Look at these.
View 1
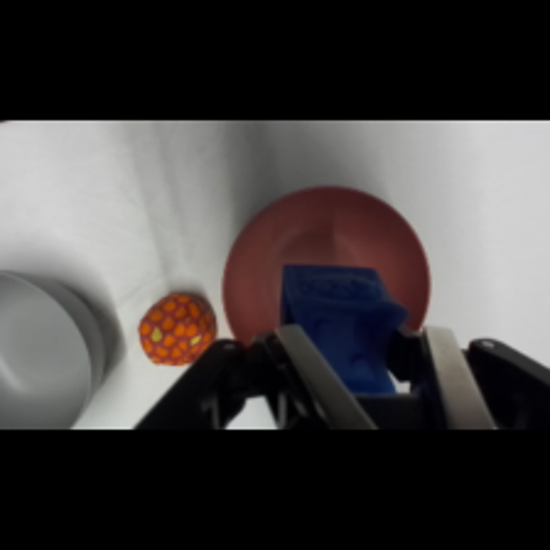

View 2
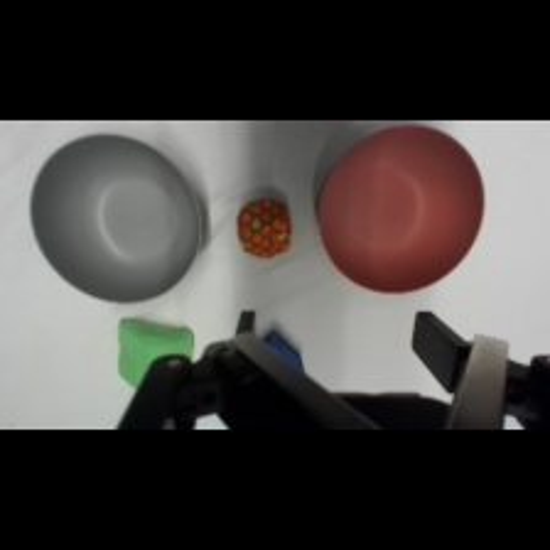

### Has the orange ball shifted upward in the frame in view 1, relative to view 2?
no

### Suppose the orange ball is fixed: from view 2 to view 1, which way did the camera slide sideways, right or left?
right

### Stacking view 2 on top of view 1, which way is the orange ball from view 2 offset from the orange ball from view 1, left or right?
right

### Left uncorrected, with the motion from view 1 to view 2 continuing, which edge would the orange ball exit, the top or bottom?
top

